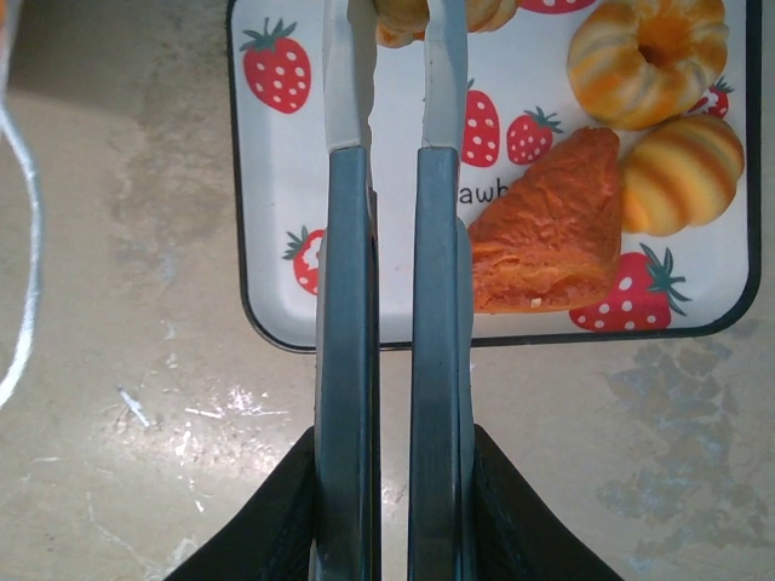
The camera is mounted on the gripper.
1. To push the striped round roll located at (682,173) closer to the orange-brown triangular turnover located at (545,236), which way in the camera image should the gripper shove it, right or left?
left
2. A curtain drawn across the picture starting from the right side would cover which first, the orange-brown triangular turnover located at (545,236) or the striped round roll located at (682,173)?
the striped round roll
